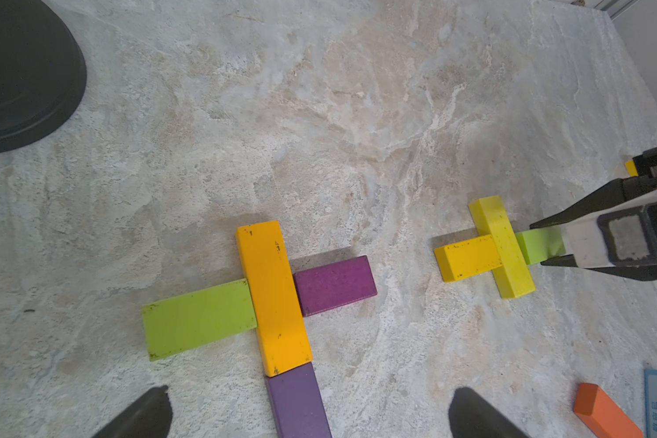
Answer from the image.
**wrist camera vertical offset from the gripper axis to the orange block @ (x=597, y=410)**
down by 15.2cm

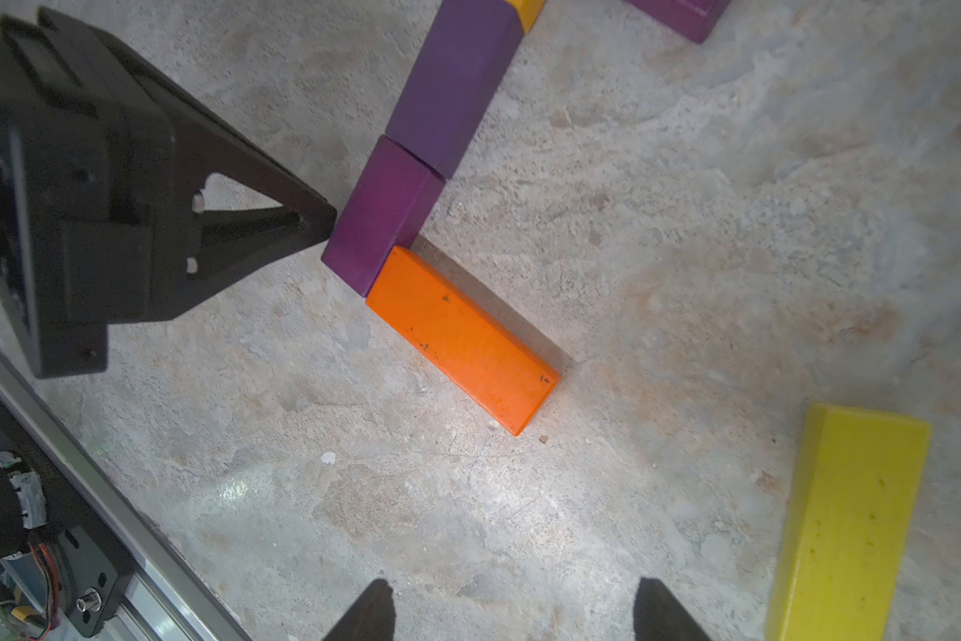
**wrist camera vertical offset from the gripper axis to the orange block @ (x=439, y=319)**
up by 3.0cm

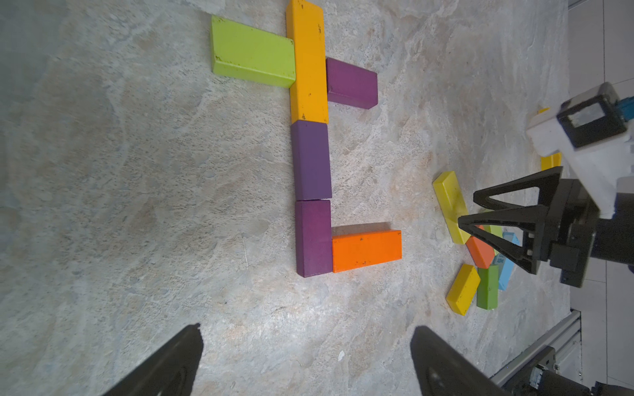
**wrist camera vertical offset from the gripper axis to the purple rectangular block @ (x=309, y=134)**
up by 5.7cm

